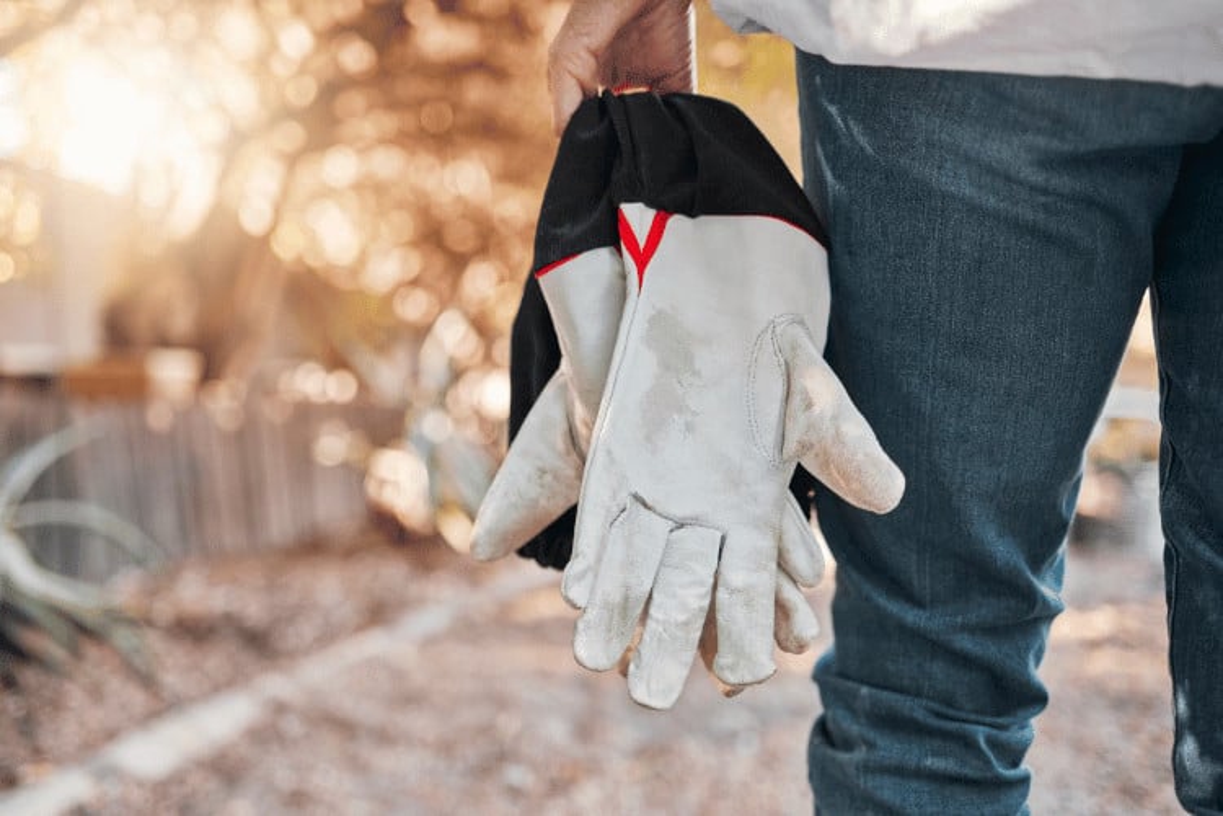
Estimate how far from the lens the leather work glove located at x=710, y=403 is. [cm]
66.0
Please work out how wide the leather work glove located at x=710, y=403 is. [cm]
13.2
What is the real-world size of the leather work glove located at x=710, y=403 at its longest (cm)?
30.0
